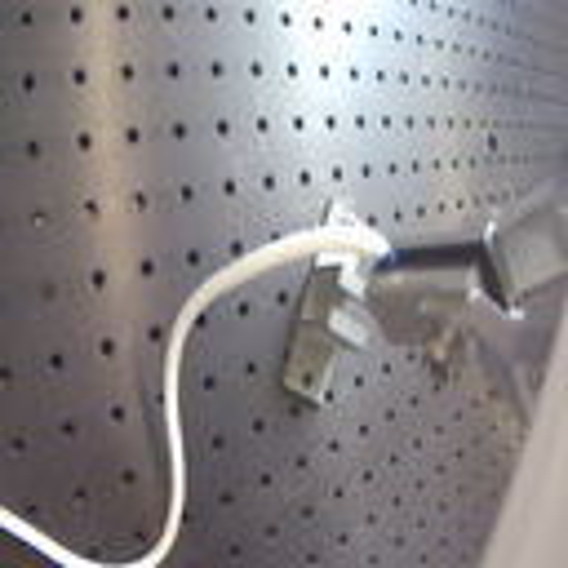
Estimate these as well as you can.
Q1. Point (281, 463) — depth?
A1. 25.9 centimeters.

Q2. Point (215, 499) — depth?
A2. 23.6 centimeters.

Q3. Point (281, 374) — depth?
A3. 26.0 centimeters.

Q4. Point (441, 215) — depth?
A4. 33.9 centimeters.

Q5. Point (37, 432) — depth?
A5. 18.8 centimeters.

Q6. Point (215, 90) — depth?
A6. 23.8 centimeters.

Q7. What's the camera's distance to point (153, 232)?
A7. 22.0 centimeters.

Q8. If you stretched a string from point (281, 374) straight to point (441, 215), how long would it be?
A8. 16.3 centimeters.

